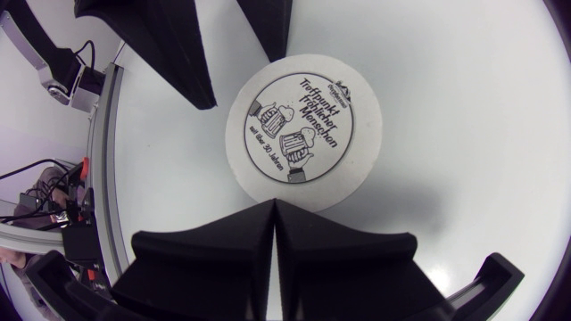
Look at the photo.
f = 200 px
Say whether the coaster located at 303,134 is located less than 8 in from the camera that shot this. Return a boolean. True
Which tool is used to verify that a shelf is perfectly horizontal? A spirit level.
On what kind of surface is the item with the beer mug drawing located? It is on a smooth white surface.
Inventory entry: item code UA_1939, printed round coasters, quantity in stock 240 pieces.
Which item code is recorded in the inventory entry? The recorded item code is UA_1939.
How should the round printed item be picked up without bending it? Gently, by its rim.
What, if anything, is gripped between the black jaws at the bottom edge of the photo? Nothing is visibly gripped between the jaws at the bottom edge.
